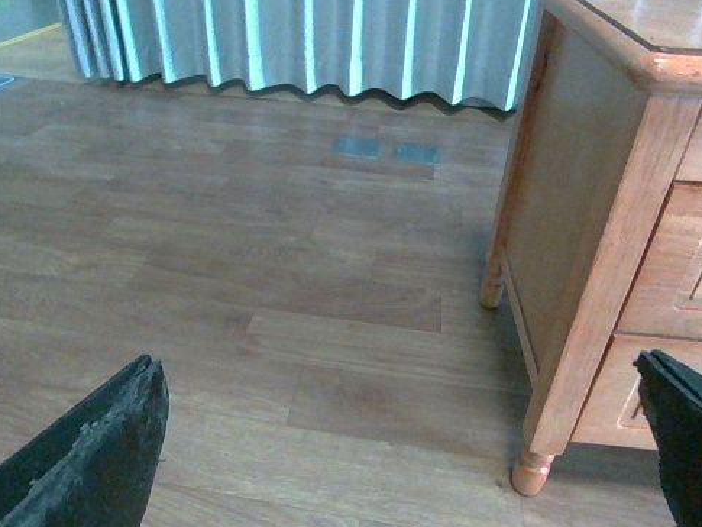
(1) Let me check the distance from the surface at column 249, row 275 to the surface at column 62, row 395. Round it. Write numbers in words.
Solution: Thirty-eight centimetres
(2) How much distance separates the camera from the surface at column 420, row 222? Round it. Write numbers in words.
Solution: One hundred twenty-six centimetres
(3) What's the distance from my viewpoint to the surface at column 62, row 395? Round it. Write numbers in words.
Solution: Eighty centimetres
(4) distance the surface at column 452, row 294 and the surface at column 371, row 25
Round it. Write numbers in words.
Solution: One hundred ten centimetres
